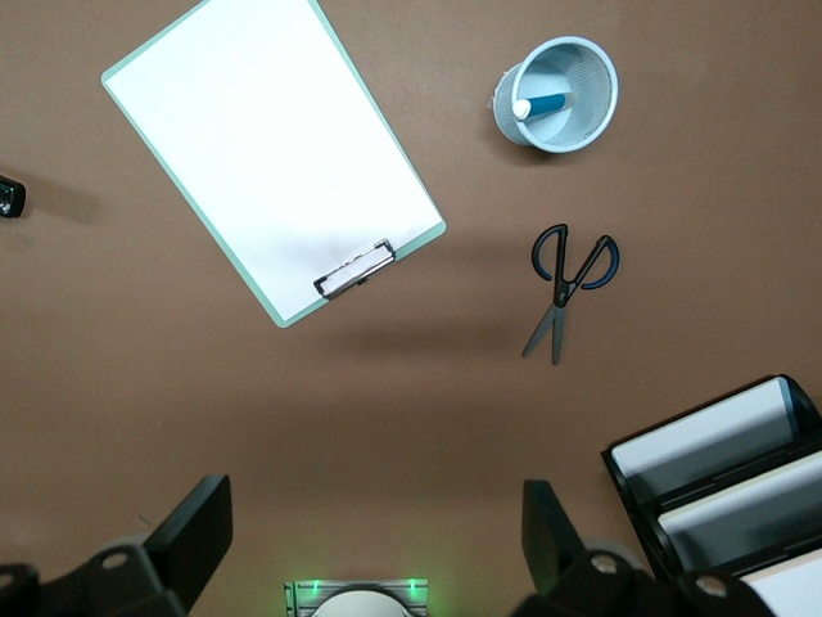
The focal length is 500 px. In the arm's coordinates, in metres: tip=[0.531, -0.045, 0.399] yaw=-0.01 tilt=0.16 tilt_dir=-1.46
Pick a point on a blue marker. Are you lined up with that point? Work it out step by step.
Blue marker: at (527, 108)
Spot straight below the gripper: (393, 267)
Error right in the image ≈ 0.117 m
Error up in the image ≈ 0.153 m
Image right, in the arm's axes = (cos(yaw), sin(yaw)) = (cos(-0.01), sin(-0.01)) = (1.000, -0.010)
Image up, in the arm's axes = (-sin(yaw), cos(yaw)) = (0.010, 1.000)
Move = error right × image right + error up × image up = 0.117 × (1.000, -0.010) + 0.153 × (0.010, 1.000) = (0.119, 0.152) m
Goal = tip + move = (0.531, -0.045) + (0.119, 0.152) = (0.650, 0.107) m
Distance to move = √(0.119² + 0.152²) = 0.193 m
Lined up (within 0.02 m)? 0.193 ≥ 0.02, so no
